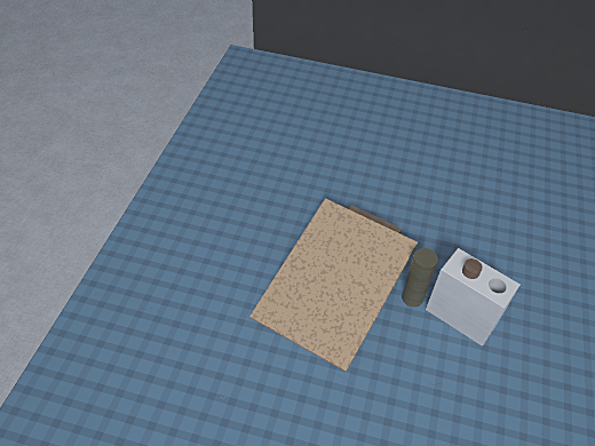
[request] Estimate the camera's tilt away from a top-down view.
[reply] around 40°
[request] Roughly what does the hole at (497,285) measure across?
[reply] around 0.7 inches
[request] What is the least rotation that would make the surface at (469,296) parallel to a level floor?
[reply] around 90°
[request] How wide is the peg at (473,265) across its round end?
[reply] around 0.7 inches
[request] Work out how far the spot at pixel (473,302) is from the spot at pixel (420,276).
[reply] around 2.1 inches
